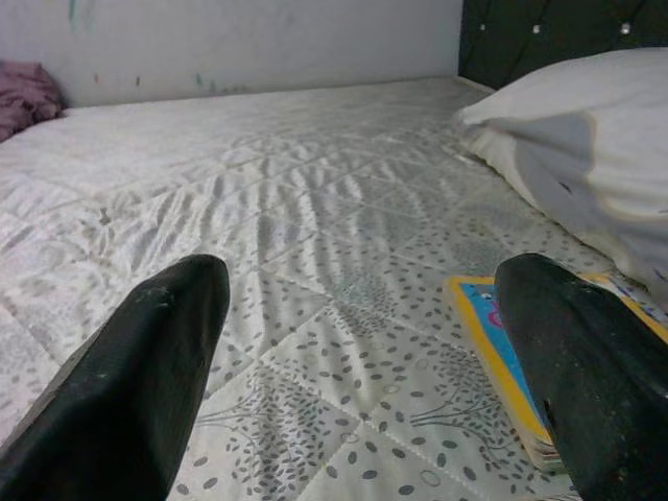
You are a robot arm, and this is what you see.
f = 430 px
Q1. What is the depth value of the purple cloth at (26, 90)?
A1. 1151 mm

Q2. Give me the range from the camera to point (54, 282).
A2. 451 mm

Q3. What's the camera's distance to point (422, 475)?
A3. 246 mm

